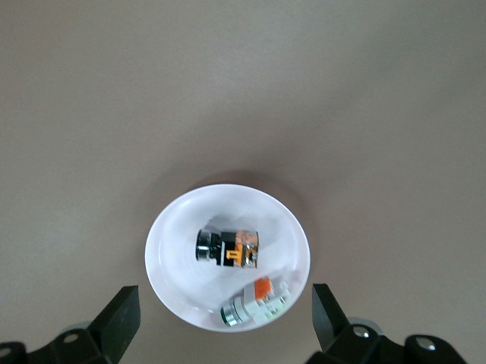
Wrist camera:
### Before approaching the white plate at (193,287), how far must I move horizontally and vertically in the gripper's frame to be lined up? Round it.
left 2 inches, down 4 inches

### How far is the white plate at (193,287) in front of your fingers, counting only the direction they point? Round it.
7 inches

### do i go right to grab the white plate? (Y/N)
N

